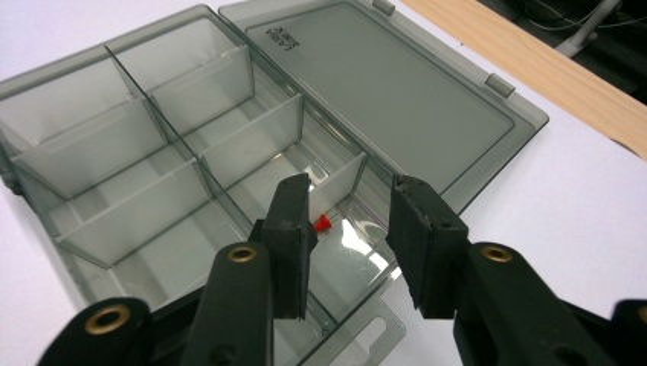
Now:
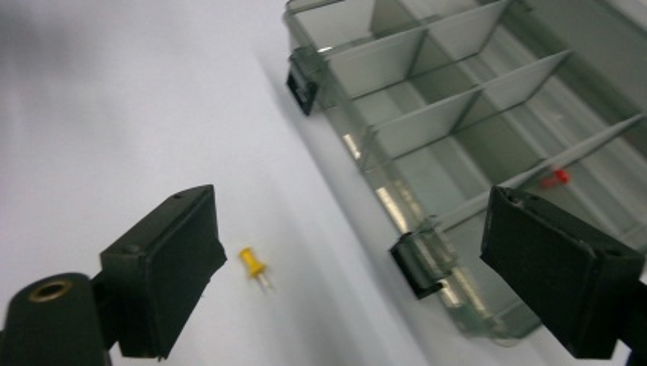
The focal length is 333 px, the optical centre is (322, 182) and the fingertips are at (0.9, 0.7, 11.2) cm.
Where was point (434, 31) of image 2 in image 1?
[160, 96]
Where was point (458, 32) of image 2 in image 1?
[203, 88]
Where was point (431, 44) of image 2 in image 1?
[163, 110]
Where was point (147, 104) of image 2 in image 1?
out of view
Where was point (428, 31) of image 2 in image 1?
[152, 98]
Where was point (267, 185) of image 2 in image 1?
out of view
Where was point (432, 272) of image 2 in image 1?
out of view
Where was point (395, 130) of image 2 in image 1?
[107, 225]
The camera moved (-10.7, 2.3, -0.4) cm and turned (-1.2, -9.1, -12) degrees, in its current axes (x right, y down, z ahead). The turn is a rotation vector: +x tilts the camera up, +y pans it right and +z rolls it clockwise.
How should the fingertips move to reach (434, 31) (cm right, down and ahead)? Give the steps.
Match in image 1: (160, 96)
Lens distortion: small
Without the rotation = (160, 96) rotated by (1.2, 9.1, 12) degrees = (241, 69)
Parallax in x = 241 - 434 = -193 px
Pixels from centre = 241 - 322 = -81 px
Depth = (focal length · move right - pixels from centre · move ahead) / parallax = (333 · (-10.7) - (-81) · (-0.4)) / (-193) = (-3563.1 - 32.4) / (-193) = -3595.5 / (-193) = 18.6 cm
Right of the camera = (x - centre x) · depth / focal length = (434 - 322) · 18.6 / 333 = 6.3 cm
Down from the camera = (y - centre y) · depth / focal length = (31 - 182) · 18.6 / 333 = -8.4 cm
From the fingertips = (right, down, depth) - fingertips = (6.3, -8.4, 18.6) - (0.9, 0.7, 11.2) = (5.4, -9.1, 7.4) cm
Between the fingers? no
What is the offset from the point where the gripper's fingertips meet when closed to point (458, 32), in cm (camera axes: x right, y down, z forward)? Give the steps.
Match in image 1: (203, 88)
Lens distortion: small
Without the rotation = (203, 88) rotated by (1.2, 9.1, 12) degrees = (281, 68)
Parallax in x = 281 - 458 = -177 px
Pixels from centre = 281 - 322 = -41 px
Depth = (focal length · move right - pixels from centre · move ahead) / parallax = (333 · (-10.7) - (-41) · (-0.4)) / (-177) = (-3563.1 - 16.4) / (-177) = -3579.5 / (-177) = 20.2 cm
Right of the camera = (x - centre x) · depth / focal length = (458 - 322) · 20.2 / 333 = 8.2 cm
Down from the camera = (y - centre y) · depth / focal length = (32 - 182) · 20.2 / 333 = -9.1 cm
From the fingertips = (right, down, depth) - fingertips = (8.2, -9.1, 20.2) - (0.9, 0.7, 11.2) = (7.3, -9.8, 9.0) cm
Between the fingers? no
